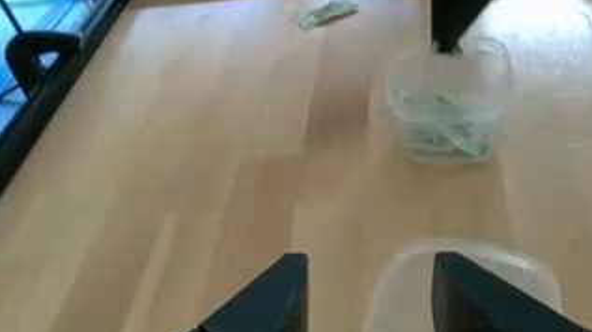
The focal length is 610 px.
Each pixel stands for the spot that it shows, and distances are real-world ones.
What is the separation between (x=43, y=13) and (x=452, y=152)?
9.713ft

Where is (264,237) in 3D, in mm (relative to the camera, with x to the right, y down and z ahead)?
(-21, 48, 402)

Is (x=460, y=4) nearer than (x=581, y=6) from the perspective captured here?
Yes

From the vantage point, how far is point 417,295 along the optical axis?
1.081 feet

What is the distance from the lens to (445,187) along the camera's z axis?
407mm

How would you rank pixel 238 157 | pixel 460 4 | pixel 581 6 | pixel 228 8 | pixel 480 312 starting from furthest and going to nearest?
1. pixel 228 8
2. pixel 581 6
3. pixel 238 157
4. pixel 460 4
5. pixel 480 312

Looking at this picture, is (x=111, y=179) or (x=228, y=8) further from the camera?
(x=228, y=8)

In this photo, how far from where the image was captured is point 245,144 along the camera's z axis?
48.4 centimetres

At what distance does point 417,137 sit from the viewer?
1.322 feet

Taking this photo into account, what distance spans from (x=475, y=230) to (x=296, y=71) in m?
0.247

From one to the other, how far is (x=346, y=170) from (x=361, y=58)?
6.01 inches

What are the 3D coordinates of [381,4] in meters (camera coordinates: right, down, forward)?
(0.089, -0.166, 0.622)

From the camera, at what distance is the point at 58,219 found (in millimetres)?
458

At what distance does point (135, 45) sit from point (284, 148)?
268mm

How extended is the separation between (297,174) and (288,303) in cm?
36.5

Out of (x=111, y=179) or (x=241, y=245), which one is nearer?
(x=241, y=245)

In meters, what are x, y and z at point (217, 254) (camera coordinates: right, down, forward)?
(-0.051, 0.059, 0.400)

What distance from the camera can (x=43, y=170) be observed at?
50.9cm

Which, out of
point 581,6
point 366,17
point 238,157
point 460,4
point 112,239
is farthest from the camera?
point 366,17

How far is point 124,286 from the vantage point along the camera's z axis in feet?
1.292

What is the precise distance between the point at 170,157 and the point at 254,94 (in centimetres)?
9.9

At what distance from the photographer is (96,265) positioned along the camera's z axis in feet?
1.353

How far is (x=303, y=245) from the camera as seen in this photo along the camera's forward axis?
15.41 inches
